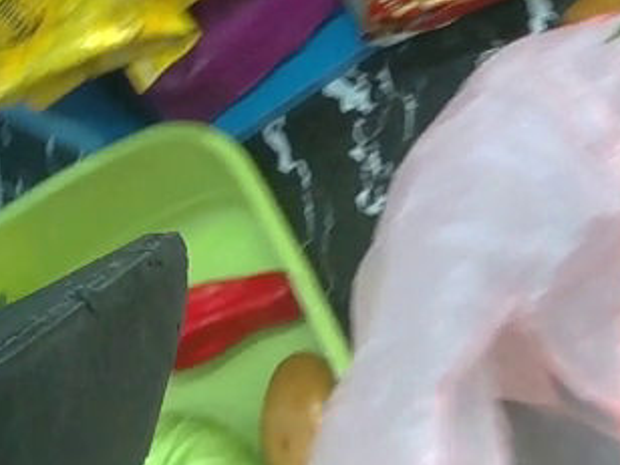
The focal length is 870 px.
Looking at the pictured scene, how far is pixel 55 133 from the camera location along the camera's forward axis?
1.565ft

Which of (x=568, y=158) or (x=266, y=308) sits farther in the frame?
(x=266, y=308)

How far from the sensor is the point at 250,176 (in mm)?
455

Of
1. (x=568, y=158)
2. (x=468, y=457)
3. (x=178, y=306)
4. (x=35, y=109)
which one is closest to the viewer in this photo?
(x=178, y=306)

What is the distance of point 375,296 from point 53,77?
20.4cm

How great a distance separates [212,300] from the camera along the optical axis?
1.629 feet

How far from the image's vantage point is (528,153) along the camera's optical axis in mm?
282

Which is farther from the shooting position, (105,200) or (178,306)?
(105,200)

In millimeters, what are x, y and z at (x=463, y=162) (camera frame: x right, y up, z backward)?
(52, 23, -286)

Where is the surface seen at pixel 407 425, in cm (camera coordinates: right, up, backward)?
(2.6, -5.0, -23.0)

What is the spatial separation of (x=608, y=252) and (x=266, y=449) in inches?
8.72

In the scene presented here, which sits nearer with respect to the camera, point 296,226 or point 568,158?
point 568,158

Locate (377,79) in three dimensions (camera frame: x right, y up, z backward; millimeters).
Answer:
(42, 93, -526)

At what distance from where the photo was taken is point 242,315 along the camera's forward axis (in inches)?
19.41

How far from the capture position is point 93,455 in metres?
0.121

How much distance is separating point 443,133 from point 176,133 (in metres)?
0.213

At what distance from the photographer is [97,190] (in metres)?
0.515

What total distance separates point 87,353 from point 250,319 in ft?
1.243

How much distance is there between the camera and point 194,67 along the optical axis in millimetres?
500

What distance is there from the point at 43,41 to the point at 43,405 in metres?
0.312

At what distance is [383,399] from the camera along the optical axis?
24.1 cm

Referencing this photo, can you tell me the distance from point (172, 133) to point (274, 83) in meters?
0.088

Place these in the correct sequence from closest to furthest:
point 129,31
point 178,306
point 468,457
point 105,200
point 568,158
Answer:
1. point 178,306
2. point 468,457
3. point 568,158
4. point 129,31
5. point 105,200
